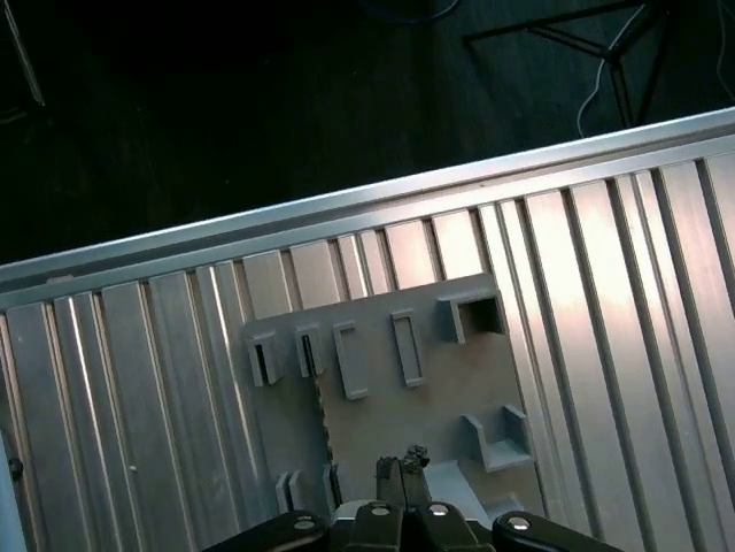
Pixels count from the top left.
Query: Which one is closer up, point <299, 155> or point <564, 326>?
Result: point <564, 326>
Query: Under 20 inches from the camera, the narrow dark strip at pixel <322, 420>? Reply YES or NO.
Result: YES
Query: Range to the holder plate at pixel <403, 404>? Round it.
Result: 14 inches
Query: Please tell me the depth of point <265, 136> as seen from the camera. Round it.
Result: 45 inches
